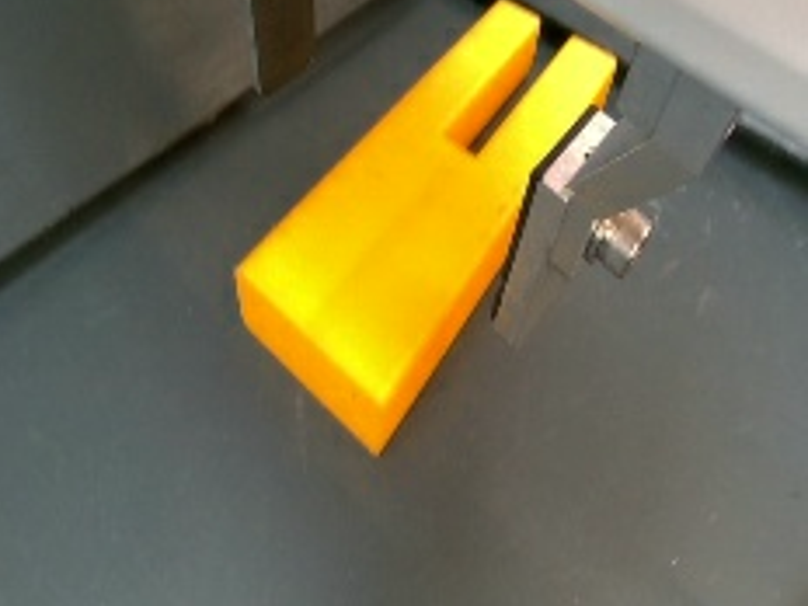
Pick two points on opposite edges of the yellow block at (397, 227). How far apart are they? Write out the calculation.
Real span ~ 15.0 cm
Edges: (298, 377), (537, 18)
Span in the image = sqrt((537 - 298)**2 + (377 - 18)**2) = 431 px
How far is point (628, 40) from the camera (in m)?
0.224
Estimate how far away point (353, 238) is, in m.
0.158
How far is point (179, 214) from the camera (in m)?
0.190
